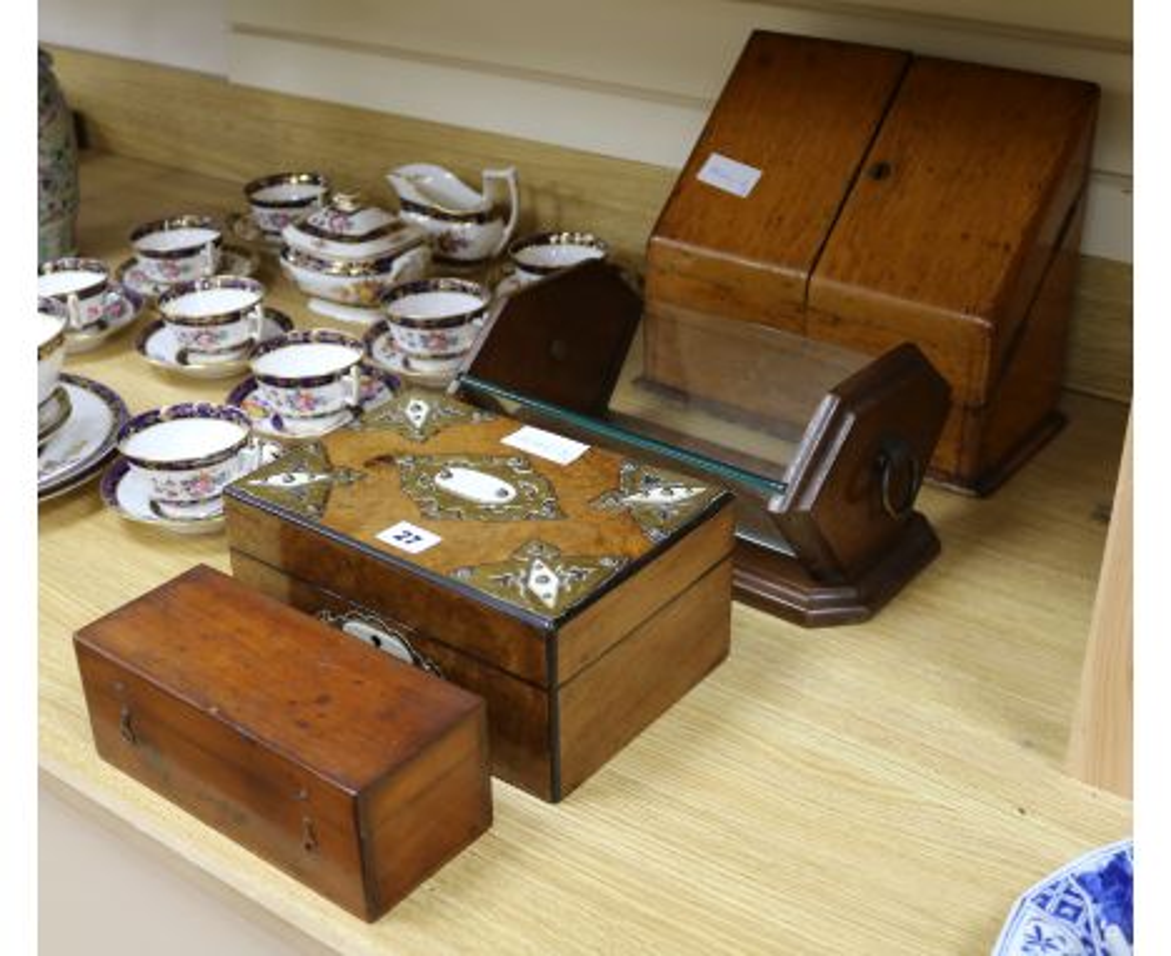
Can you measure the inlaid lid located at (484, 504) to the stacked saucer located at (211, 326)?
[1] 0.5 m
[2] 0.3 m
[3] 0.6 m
1

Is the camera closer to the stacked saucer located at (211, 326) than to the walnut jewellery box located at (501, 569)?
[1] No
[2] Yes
1

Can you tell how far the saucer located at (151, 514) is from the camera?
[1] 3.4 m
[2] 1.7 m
2

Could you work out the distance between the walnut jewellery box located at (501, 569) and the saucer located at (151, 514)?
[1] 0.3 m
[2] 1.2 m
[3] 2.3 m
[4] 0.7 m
1

